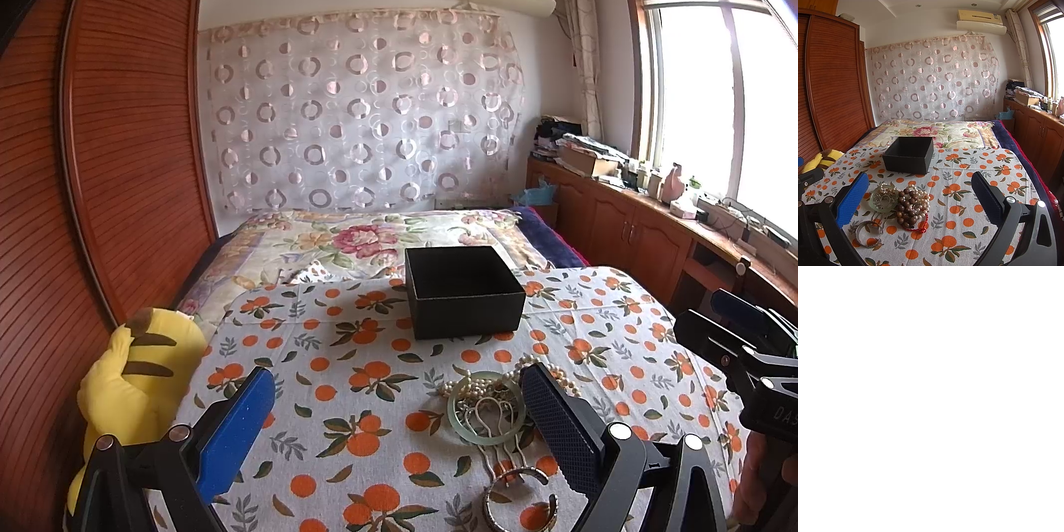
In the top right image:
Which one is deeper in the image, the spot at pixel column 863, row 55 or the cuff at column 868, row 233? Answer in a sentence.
Between the cuff at column 868, row 233 and the spot at pixel column 863, row 55, the greater distance from the camera belongs to the spot at pixel column 863, row 55.

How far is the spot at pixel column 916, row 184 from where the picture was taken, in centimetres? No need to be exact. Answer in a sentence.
The z-distance from the camera to the spot at pixel column 916, row 184 is 30 centimetres.

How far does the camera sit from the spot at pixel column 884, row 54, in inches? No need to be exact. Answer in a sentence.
The camera is separated from the spot at pixel column 884, row 54 by 74 inches.

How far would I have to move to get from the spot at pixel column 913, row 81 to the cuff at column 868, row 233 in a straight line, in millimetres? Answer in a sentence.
The 3D distance between the spot at pixel column 913, row 81 and the cuff at column 868, row 233 comes to 2192 millimetres.

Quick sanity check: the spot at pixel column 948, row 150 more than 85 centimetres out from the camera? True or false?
False.

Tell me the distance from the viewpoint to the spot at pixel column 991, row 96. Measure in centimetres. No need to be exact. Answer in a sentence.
From the lens, the spot at pixel column 991, row 96 is about 196 centimetres away.

